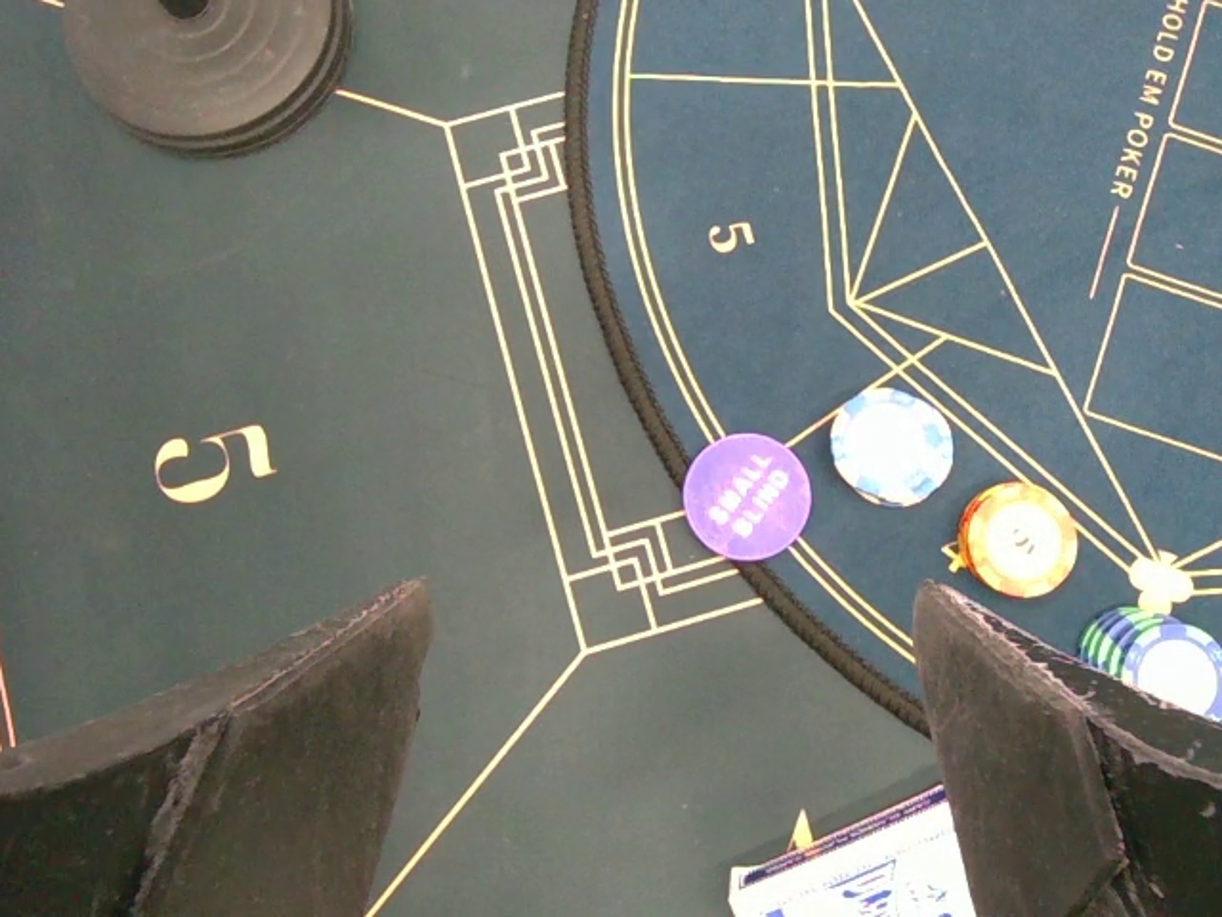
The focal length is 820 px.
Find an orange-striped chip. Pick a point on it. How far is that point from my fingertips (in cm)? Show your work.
Where the fingertips would meet: at (671, 600), depth ≈ 14.8 cm
Orange-striped chip: at (1020, 535), depth ≈ 29.5 cm
Forward = object depth − fingertip depth = 29.5 − 14.8 = 14.7 cm
Right of the fingertips ≈ 11.8 cm
Down from the fingertips ≈ 0.1 cm
Distance = √(forward² + right² + down²) = √(14.7² + 11.8² + 0.1²) = 18.9 cm
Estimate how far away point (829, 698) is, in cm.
30.3
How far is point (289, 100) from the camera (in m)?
0.320
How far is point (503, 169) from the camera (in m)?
0.329
